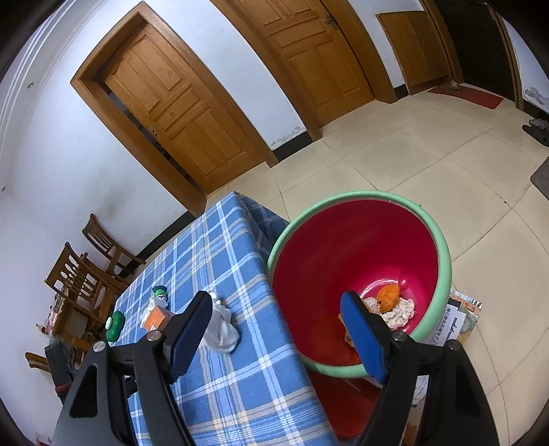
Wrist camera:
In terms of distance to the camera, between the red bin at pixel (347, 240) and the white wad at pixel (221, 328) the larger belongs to the red bin.
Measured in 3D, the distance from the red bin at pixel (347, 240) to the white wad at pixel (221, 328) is 254 mm.
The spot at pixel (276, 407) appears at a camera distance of 136 mm.
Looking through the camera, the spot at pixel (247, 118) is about 1552 mm away.
